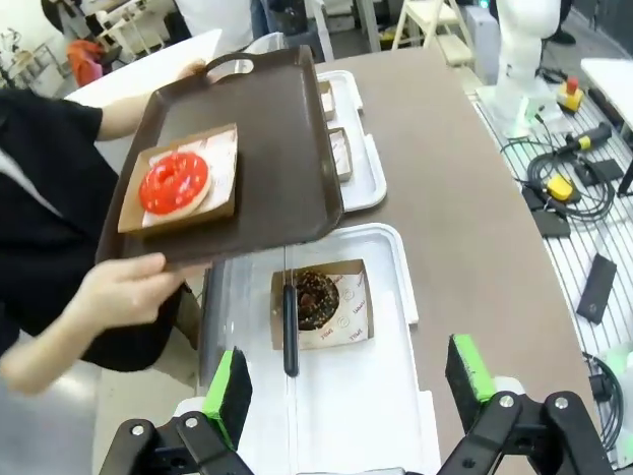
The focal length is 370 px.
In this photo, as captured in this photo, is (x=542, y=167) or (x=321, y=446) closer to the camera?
(x=321, y=446)

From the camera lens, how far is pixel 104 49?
10.962 ft

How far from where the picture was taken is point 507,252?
0.544 meters

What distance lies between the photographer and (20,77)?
10.616ft

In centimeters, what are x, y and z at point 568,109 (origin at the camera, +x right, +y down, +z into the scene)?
(74.2, -37.9, 86.0)

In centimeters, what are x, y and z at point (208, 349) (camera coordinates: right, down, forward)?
(-16.2, 16.7, 52.0)

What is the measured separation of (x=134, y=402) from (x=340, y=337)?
140.0 centimetres

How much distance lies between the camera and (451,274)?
54.5 centimetres

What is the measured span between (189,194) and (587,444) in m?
0.389

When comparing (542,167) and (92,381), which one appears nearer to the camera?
(542,167)

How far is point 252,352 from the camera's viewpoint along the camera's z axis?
1.730ft

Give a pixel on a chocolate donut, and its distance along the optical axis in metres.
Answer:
(318,297), 0.536 metres

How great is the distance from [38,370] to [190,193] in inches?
11.86

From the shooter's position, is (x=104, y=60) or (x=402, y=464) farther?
(x=104, y=60)

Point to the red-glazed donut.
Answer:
(175,182)

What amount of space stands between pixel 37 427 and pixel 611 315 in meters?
2.450

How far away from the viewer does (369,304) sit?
52.8 centimetres

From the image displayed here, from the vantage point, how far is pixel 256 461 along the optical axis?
43.8 centimetres

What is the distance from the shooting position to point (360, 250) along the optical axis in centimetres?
58.6
